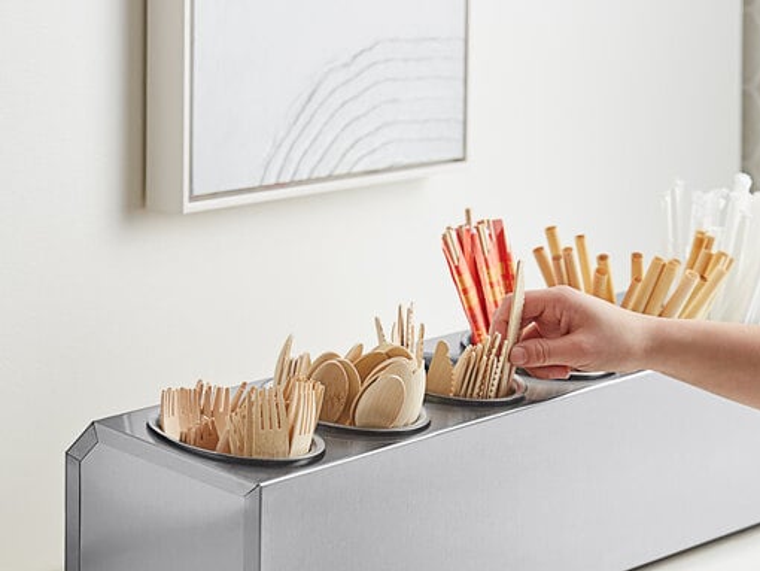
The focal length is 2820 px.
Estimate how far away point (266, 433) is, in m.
2.021
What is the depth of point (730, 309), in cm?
246.4
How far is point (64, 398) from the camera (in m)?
2.332
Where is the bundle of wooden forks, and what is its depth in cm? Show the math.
Location: (245, 418)
Edge pixels: (161, 416), (318, 418)
Apparent span = sqrt((318 - 161)**2 + (418 - 416)**2) = 157 px
Actual span ~ 11.3 cm
Distance from the camera = focal length * actual span / apparent span = 2820 * 11.3 / 157 = 203.0 cm
